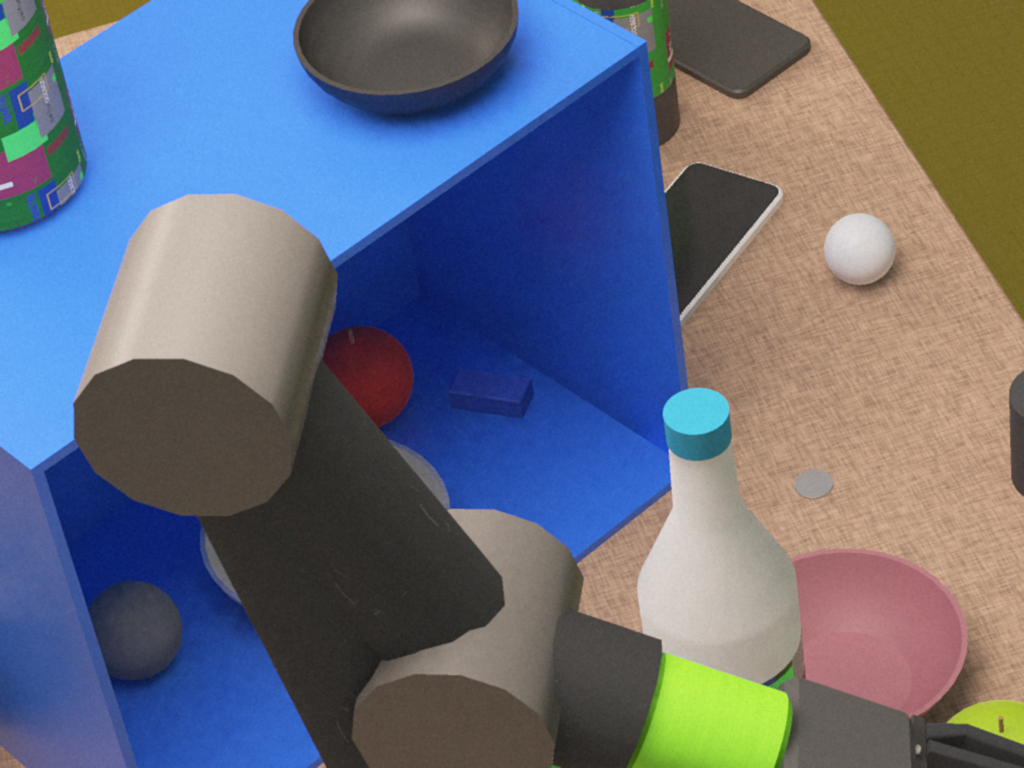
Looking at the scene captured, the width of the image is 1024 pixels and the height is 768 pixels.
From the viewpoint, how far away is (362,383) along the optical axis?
1872mm

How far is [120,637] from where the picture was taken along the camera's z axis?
69.03 inches

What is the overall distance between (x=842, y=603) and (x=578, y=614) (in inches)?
19.68

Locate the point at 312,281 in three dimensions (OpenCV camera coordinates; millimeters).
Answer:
(-72, -37, 1173)

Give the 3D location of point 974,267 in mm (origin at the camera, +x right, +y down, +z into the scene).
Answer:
(279, -70, 1957)

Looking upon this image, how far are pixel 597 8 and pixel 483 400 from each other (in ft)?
0.88

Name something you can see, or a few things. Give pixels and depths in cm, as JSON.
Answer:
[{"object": "ball", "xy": [135, 629], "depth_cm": 175.4}, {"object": "bowl", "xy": [403, 49], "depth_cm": 166.4}]

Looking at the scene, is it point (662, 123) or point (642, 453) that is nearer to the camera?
point (642, 453)

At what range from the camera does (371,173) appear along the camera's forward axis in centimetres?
160.1

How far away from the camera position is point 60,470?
6.034 feet

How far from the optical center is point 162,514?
1882mm

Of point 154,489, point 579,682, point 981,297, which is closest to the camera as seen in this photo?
point 154,489

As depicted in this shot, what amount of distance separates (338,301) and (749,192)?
27.3 cm

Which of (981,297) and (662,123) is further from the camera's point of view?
(662,123)

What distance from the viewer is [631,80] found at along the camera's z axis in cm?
167.0

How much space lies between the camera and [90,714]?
1.62 m

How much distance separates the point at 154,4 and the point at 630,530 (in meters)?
0.40

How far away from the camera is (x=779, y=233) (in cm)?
200.2
